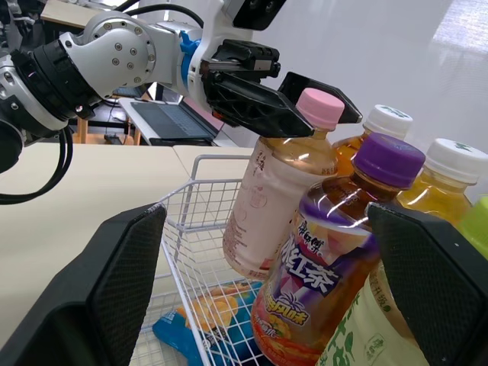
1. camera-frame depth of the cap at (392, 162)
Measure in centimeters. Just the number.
14.4
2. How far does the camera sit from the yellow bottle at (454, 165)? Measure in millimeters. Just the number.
170
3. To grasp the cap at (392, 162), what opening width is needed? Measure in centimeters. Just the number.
2.9
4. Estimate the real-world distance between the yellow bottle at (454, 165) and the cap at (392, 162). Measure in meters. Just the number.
0.057
